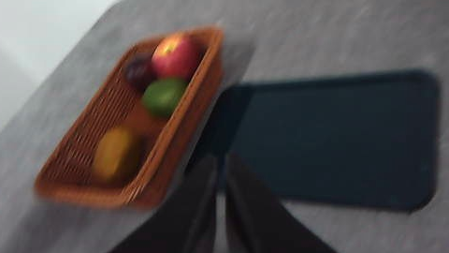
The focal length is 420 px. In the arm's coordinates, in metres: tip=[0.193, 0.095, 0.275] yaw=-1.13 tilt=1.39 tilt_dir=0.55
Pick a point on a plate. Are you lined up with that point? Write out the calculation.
Plate: pixel (333, 138)
Spot straight below the gripper: below the picture
Offset right in the picture ≈ -0.001 m
Offset up in the picture ≈ 0.239 m
Picture right, in the arm's axes = (cos(yaw), sin(yaw)) = (cos(-1.13), sin(-1.13)) = (0.427, -0.904)
Picture up, in the arm's axes = (-sin(yaw), cos(yaw)) = (0.904, 0.427)
Move = offset right × picture right + offset up × picture up = -0.001 × (0.427, -0.904) + 0.239 × (0.904, 0.427) = (0.216, 0.103) m
Goal = tip + move = (0.193, 0.095) + (0.216, 0.103) = (0.409, 0.198) m
Distance to move = √(0.216² + 0.103²) = 0.239 m
Lined up (within 0.02 m)? 0.239 ≥ 0.02, so no
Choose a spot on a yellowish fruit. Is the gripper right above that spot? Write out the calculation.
Yellowish fruit: pixel (119, 155)
Spot straight below the gripper: below the picture
Offset right in the picture ≈ -0.245 m
Offset up in the picture ≈ 0.285 m
Picture right, in the arm's axes = (cos(yaw), sin(yaw)) = (cos(-1.13), sin(-1.13)) = (0.427, -0.904)
Picture up, in the arm's axes = (-sin(yaw), cos(yaw)) = (0.904, 0.427)
Move = offset right × picture right + offset up × picture up = -0.245 × (0.427, -0.904) + 0.285 × (0.904, 0.427) = (0.153, 0.343) m
Goal = tip + move = (0.193, 0.095) + (0.153, 0.343) = (0.346, 0.438) m
Distance to move = √(0.153² + 0.343²) = 0.376 m
Lined up (within 0.02 m)? 0.376 ≥ 0.02, so no
